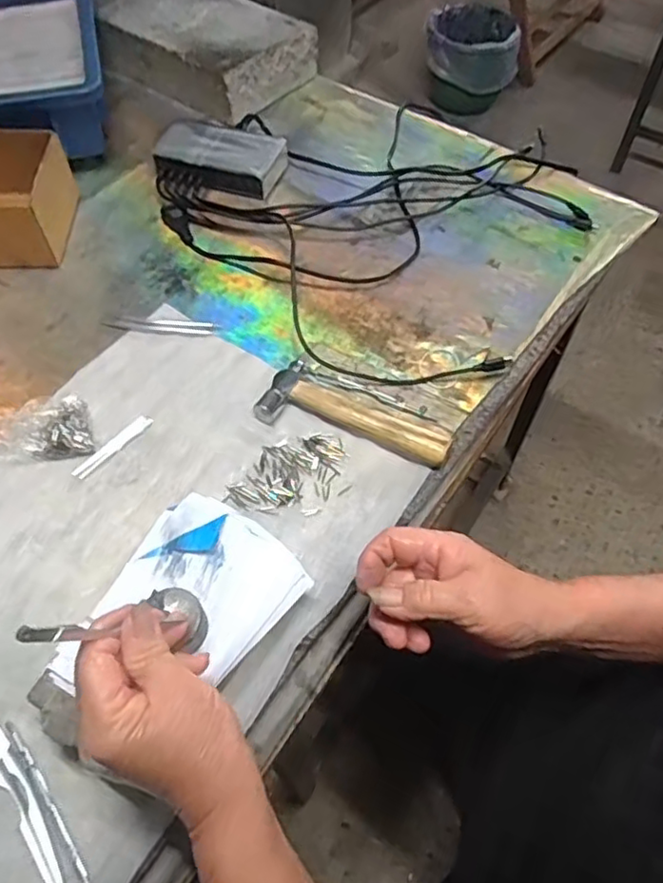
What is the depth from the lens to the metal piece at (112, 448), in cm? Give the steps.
Opposite edges: (75, 477), (150, 418)
True span parallel to the image plane ~ 7.8 cm
Apparent span = sqrt((150 - 75)**2 + (477 - 418)**2) = 95 px
Focal length ~ 640 px
Distance from the camera = focal length * true span / apparent span = 640 * 7.8 / 95 = 52.5 cm
